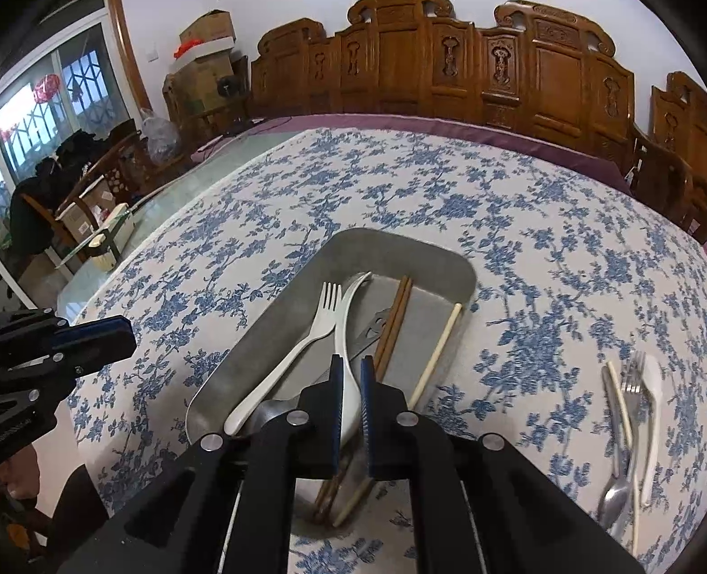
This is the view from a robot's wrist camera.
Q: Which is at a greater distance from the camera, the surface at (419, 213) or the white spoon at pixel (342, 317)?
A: The surface at (419, 213)
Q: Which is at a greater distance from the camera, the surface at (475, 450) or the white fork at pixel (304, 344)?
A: The white fork at pixel (304, 344)
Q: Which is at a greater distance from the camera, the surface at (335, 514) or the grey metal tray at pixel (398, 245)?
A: The grey metal tray at pixel (398, 245)
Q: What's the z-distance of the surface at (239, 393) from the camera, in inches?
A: 7.1 inches
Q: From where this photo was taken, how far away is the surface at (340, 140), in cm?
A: 55.7 centimeters
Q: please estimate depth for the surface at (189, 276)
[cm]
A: 31.5 centimeters
